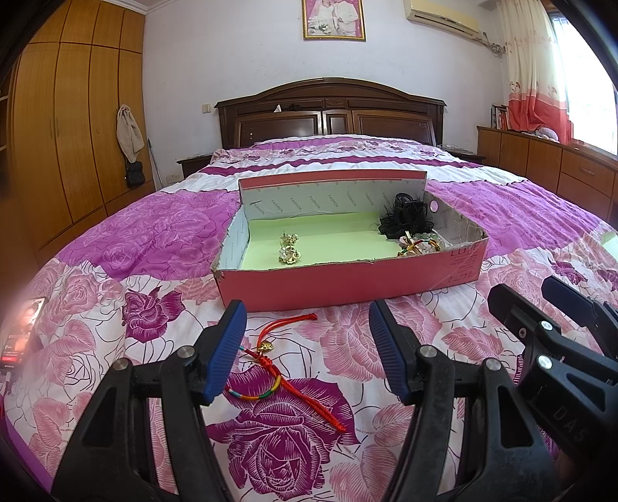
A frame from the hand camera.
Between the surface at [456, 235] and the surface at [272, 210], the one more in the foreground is the surface at [456, 235].
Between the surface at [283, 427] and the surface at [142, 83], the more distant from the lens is the surface at [142, 83].
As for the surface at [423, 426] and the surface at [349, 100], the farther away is the surface at [349, 100].
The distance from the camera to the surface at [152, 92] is 165.9 cm.
